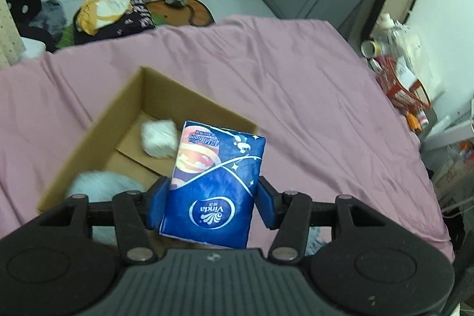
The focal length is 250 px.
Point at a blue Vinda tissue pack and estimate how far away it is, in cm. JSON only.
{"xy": [215, 183], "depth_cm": 12.6}
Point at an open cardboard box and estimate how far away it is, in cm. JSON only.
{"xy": [108, 127], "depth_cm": 25.5}
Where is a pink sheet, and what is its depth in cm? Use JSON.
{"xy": [315, 99], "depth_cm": 44.9}
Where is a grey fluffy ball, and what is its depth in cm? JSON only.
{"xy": [98, 183], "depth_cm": 19.7}
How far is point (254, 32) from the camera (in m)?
0.489
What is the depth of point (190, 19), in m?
1.141
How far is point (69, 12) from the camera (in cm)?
95.5
